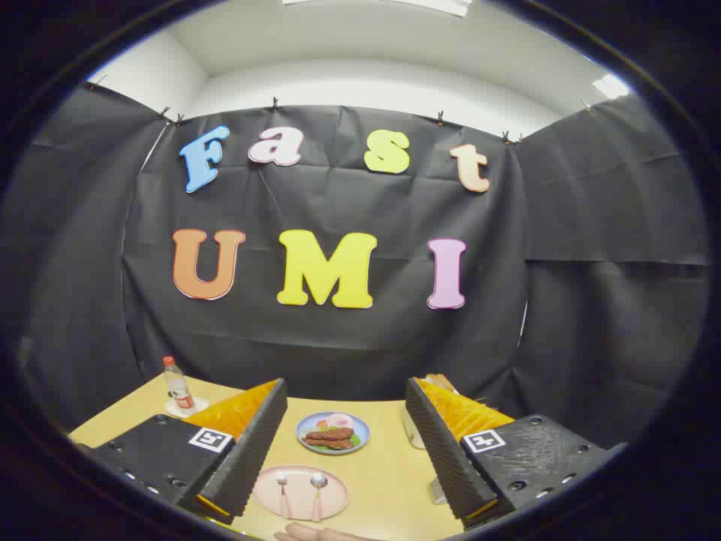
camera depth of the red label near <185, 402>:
42.6cm
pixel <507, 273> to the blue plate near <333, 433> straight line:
93.5cm
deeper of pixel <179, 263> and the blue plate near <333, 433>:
Pixel <179, 263>
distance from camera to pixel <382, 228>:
88.7cm
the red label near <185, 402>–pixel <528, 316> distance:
133.0cm
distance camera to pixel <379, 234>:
88.4cm
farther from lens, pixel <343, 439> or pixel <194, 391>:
Pixel <194, 391>
